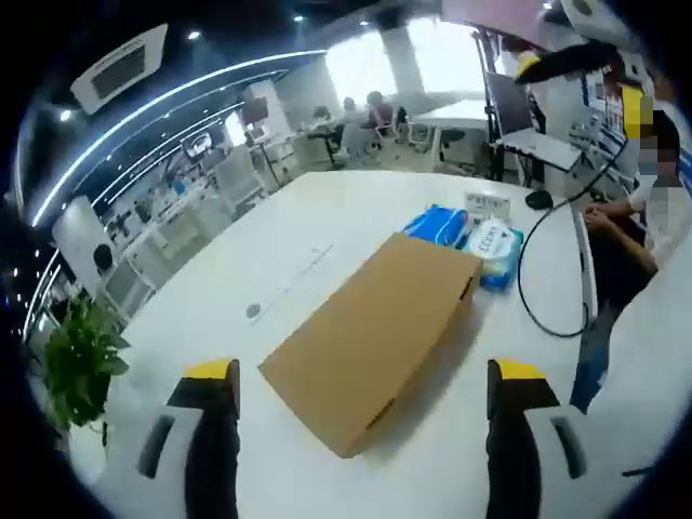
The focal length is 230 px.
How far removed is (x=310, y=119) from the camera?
408.5cm

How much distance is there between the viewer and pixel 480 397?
23.2cm

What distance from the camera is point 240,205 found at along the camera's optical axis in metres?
2.109

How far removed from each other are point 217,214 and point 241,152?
0.920 m

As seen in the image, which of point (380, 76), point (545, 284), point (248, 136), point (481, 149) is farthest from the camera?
point (380, 76)

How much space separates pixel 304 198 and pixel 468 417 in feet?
2.832

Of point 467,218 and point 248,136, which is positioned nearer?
point 467,218

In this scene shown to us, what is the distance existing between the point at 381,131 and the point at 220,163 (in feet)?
7.274

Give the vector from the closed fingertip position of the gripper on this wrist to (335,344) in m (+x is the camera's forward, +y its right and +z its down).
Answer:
(0.130, -0.024, 0.045)

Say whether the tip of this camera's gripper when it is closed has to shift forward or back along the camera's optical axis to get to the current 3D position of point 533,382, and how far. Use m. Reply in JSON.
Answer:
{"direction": "back", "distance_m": 0.059}

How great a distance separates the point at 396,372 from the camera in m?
0.213

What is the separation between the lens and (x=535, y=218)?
44.3 cm

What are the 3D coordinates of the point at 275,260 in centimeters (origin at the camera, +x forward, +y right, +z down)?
(58.7, -22.5, -0.8)

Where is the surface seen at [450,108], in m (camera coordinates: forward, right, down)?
(2.076, 1.075, -1.812)

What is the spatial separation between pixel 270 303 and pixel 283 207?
1.663ft

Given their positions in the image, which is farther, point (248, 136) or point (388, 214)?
point (248, 136)

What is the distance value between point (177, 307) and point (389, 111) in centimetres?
341.5

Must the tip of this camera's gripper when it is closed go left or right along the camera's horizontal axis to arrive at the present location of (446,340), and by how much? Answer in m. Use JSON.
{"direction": "right", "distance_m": 0.115}

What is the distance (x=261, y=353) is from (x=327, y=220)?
42.8 cm

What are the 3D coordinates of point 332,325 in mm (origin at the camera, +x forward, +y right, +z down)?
(274, -33, 78)

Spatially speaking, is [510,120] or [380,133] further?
[380,133]

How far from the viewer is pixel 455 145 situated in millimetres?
2168

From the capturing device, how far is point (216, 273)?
2.056ft

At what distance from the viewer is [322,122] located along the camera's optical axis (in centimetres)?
338.3

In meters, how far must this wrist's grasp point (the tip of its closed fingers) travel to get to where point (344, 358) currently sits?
0.127

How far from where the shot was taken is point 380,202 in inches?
26.34

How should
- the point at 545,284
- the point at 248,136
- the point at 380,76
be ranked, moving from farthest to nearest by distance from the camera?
the point at 380,76
the point at 248,136
the point at 545,284
